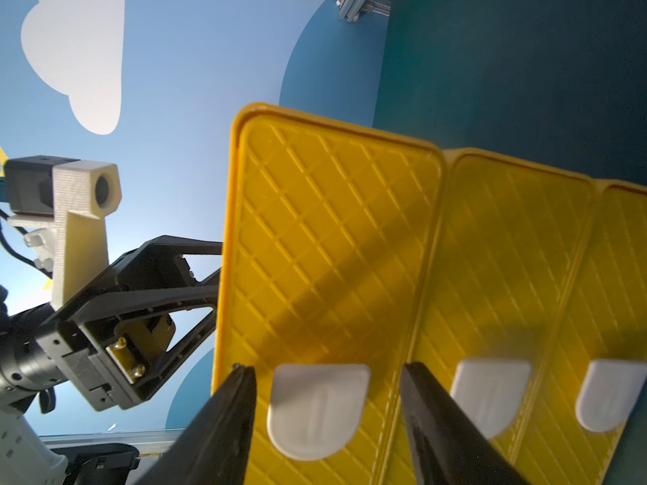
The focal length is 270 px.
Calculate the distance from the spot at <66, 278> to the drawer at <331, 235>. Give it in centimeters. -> The distance is about 17.3 cm.
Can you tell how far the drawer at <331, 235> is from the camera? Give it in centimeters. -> 9.0 cm from the camera.
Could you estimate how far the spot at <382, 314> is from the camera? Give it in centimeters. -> That's 10.0 cm.
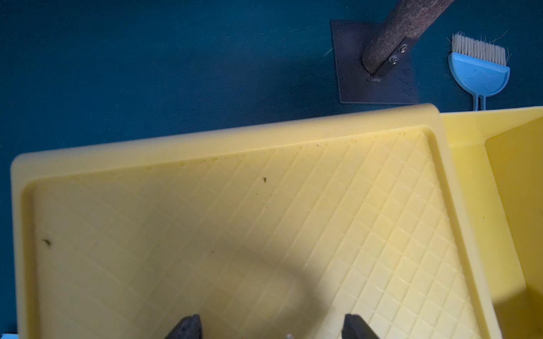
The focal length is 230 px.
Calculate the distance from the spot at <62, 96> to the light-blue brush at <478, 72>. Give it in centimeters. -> The distance is about 65.6 cm.
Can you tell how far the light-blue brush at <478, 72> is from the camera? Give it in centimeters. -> 41.1 cm from the camera.
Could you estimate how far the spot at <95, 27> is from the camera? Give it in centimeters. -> That's 33.5 cm.
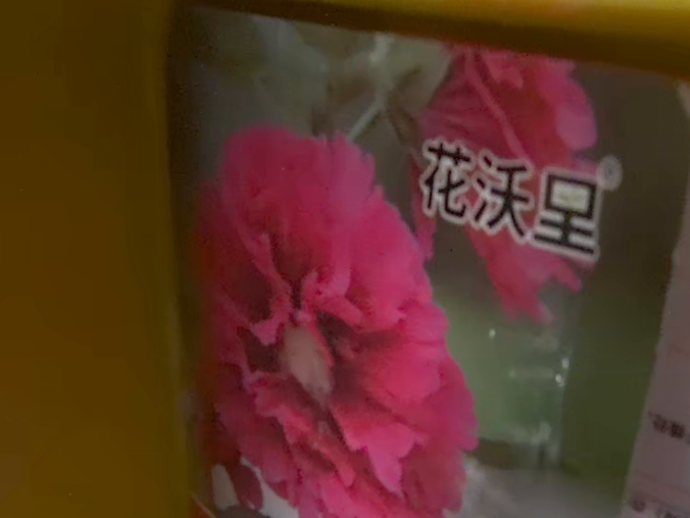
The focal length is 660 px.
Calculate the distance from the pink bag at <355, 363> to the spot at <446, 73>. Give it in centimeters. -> The distance is about 4.7 cm.
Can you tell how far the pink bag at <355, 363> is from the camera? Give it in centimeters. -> 11.6 cm from the camera.
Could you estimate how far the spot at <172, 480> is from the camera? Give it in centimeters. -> That's 15.3 cm.
